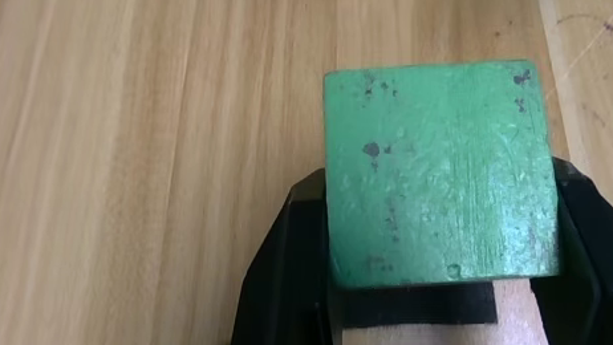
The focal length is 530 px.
(1) i wonder if the green block is wider than 10 centimetres
Solution: no
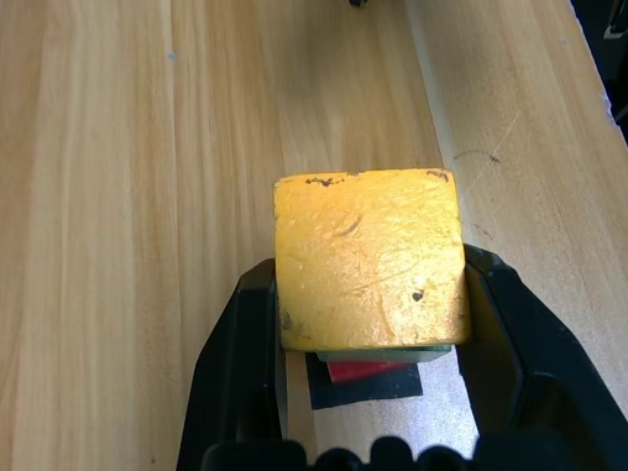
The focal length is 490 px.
(2) i wonder if the yellow block is wider than 8 centimetres
Solution: no
